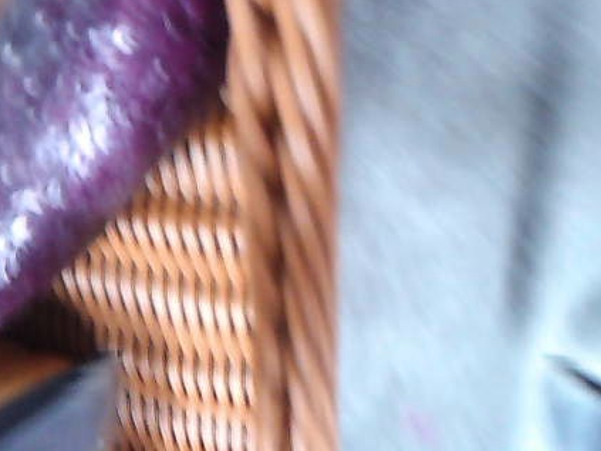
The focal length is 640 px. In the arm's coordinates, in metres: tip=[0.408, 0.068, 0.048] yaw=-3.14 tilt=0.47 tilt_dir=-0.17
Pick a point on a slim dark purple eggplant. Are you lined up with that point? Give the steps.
Slim dark purple eggplant: at (34, 147)
Spot straight below the gripper: (407, 306)
Gap right in the image ≈ -0.057 m
Gap up in the image ≈ 0.044 m
Image right, in the arm's axes = (cos(yaw), sin(yaw)) = (cos(-3.14), sin(-3.14)) = (-1.000, -0.002)
Image up, in the arm's axes = (-sin(yaw), cos(yaw)) = (0.002, -1.000)
Move = gap right · image right + gap up · image up = -0.057 · (-1.000, -0.002) + 0.044 · (0.002, -1.000) = (0.057, -0.044) m
Goal = tip + move = (0.408, 0.068) + (0.057, -0.044) = (0.465, 0.024) m
Distance to move = √(0.057² + (-0.044)²) = 0.072 m
Lined up (within 0.02 m)? 0.072 ≥ 0.02, so no
